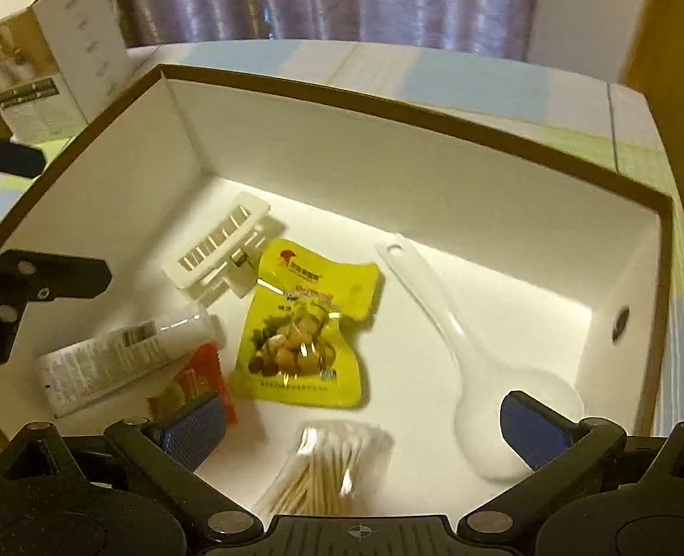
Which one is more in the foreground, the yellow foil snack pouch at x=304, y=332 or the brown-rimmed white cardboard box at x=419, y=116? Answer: the brown-rimmed white cardboard box
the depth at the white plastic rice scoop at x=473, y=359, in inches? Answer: 9.8 in
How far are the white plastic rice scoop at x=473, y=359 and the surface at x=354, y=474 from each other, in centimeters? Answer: 9.6 cm
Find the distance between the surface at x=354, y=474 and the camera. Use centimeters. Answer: 21.9 cm
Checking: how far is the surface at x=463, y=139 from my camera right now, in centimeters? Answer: 21.5 cm
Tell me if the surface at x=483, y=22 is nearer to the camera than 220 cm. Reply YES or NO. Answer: YES
